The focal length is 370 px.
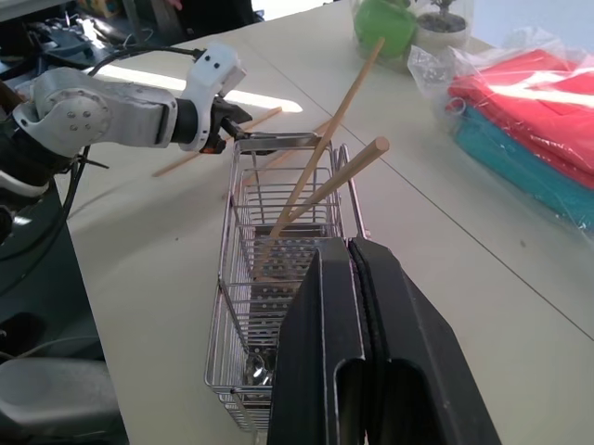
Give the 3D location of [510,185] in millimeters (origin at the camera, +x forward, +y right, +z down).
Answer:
(469, 278, -46)

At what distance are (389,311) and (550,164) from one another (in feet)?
1.474

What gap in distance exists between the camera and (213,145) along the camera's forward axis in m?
0.420

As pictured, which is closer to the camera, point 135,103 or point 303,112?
point 135,103

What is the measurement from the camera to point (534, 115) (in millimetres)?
424

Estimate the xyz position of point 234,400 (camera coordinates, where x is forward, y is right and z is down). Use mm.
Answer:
(194, -32, 95)

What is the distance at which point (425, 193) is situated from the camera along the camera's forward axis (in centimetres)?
46.4

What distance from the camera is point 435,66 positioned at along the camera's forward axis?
0.493 m

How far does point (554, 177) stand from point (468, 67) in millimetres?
186

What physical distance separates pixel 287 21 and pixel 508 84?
503 millimetres

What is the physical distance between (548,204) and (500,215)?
0.057 meters

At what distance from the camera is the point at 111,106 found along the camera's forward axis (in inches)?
12.48

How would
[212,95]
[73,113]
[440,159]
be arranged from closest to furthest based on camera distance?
[73,113] < [212,95] < [440,159]

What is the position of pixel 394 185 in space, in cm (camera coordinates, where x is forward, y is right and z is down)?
(47.3, 13.0, -4.6)

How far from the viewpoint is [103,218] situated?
0.435 meters

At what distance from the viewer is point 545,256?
398 millimetres

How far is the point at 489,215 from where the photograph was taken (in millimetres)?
438

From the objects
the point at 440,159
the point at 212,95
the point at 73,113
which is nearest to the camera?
the point at 73,113

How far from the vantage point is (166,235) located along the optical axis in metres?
0.416

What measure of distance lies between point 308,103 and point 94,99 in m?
0.357

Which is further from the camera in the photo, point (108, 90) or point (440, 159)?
point (440, 159)

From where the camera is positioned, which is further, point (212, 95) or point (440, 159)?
point (440, 159)

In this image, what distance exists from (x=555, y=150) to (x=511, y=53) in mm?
197
